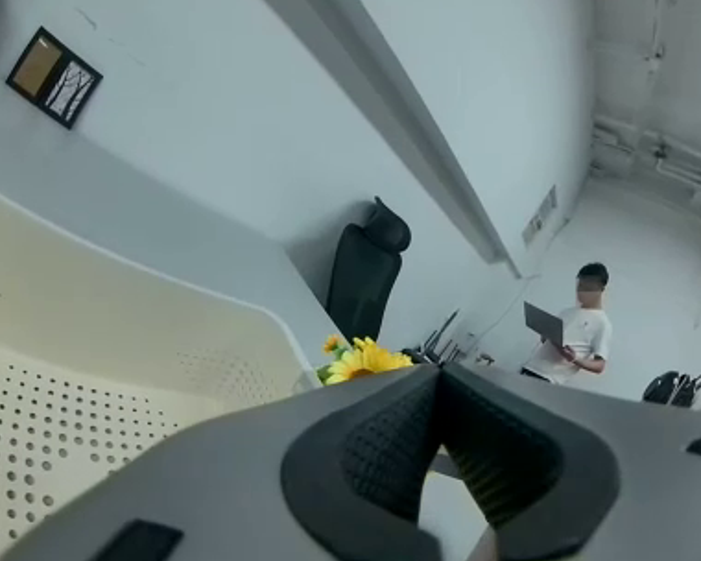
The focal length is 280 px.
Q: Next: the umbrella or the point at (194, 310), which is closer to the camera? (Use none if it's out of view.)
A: none
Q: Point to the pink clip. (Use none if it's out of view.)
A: none
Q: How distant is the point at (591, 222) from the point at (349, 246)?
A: Roughly 272.7 cm.
